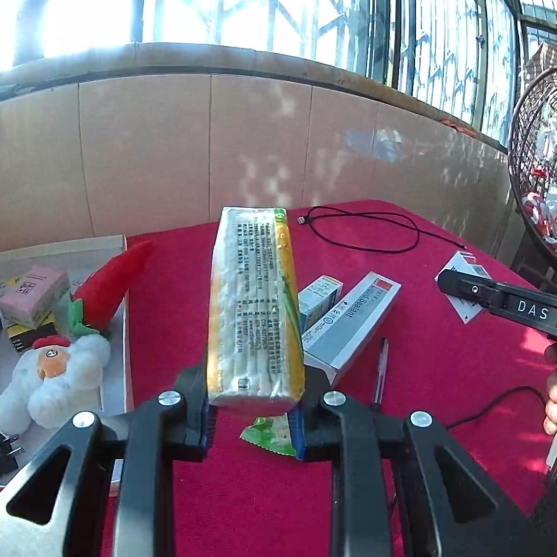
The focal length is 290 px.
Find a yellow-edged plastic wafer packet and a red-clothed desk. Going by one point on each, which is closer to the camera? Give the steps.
Yellow-edged plastic wafer packet: at (253, 306), depth ≈ 9.1 cm
Red-clothed desk: at (419, 372), depth ≈ 23.2 cm
Comparison: 9.1 < 23.2
Answer: yellow-edged plastic wafer packet
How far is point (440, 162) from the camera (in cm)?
76.1
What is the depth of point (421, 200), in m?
0.798
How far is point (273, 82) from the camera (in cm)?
41.7
